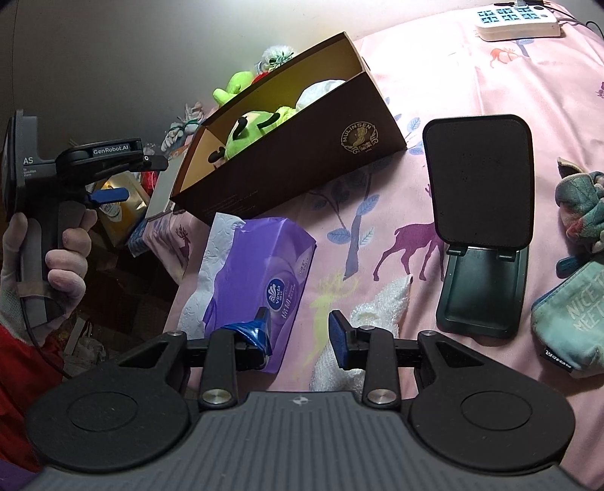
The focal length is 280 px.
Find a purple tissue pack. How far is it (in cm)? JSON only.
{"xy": [267, 264], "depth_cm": 26.4}
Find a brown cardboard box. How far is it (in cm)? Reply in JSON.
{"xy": [315, 147], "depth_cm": 30.9}
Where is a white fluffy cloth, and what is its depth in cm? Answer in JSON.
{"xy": [384, 311], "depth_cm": 21.6}
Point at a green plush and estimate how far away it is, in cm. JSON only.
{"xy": [240, 81], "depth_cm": 68.9}
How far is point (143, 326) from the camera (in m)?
2.085
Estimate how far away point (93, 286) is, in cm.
191.1
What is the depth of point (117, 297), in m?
2.103
